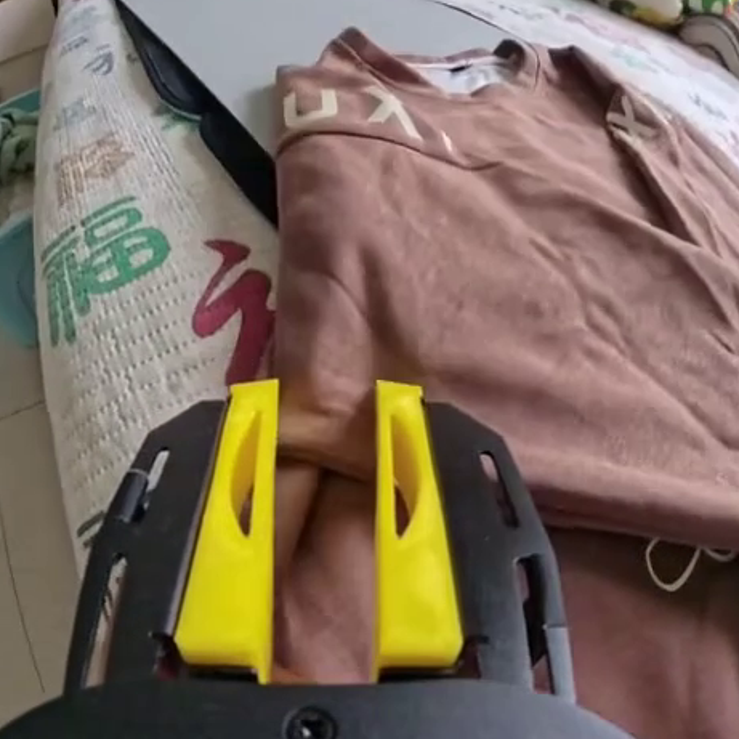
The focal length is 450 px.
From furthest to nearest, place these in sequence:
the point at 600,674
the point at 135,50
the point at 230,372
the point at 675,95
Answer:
the point at 675,95, the point at 135,50, the point at 230,372, the point at 600,674

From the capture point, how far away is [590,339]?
232 mm

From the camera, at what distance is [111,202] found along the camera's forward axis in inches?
12.11

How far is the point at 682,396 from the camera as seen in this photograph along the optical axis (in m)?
0.224

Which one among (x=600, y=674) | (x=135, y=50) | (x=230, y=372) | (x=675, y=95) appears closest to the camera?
(x=600, y=674)

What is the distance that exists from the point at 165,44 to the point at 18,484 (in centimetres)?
80.1

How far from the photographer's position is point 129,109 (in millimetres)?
393

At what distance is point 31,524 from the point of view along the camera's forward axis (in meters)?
0.646

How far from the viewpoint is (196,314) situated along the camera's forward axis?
9.74 inches

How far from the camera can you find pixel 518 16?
2.430 ft

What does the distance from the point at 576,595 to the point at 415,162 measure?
0.251 m

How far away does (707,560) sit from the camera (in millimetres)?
182

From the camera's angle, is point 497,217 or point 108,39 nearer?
point 497,217

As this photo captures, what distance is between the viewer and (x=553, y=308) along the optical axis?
238 millimetres

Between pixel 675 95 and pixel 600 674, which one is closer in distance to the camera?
pixel 600 674

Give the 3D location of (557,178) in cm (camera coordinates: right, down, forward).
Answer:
(15.7, -15.5, 33.7)

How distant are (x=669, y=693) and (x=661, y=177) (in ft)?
1.332

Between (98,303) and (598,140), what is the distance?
1.574 feet

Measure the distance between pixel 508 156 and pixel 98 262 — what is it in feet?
1.090

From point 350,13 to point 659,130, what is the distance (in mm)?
484

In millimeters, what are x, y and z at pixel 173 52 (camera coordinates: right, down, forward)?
(-235, -401, 447)

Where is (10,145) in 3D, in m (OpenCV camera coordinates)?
(-0.680, -0.442, 0.627)

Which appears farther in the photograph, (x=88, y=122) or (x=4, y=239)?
(x=4, y=239)
